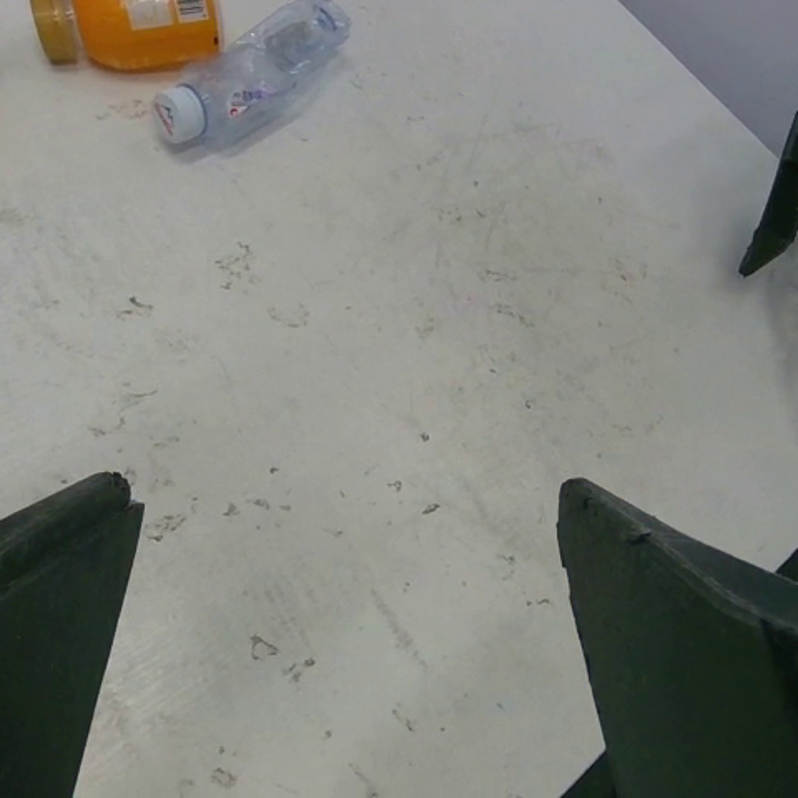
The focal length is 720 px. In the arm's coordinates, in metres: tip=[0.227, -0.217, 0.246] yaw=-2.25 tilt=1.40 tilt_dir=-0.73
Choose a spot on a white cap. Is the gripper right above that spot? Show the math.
White cap: at (177, 100)
Going straight down, the gripper lands at: (226, 667)
Gap right in the image: about -0.071 m
Gap up in the image: about 0.322 m
Image right, in the arm's axes = (cos(yaw), sin(yaw)) = (cos(-2.25), sin(-2.25)) = (-0.628, -0.778)
Image up, in the arm's axes = (-sin(yaw), cos(yaw)) = (0.778, -0.628)
Move = gap right * image right + gap up * image up = -0.071 * (-0.628, -0.778) + 0.322 * (0.778, -0.628) = (0.295, -0.147) m
Target = tip + move = (0.227, -0.217) + (0.295, -0.147) = (0.522, -0.364) m
Distance to move = sqrt(0.295^2 + (-0.147)^2) = 0.330 m
Lined up (within 0.02 m)? 0.330 >= 0.02, so no
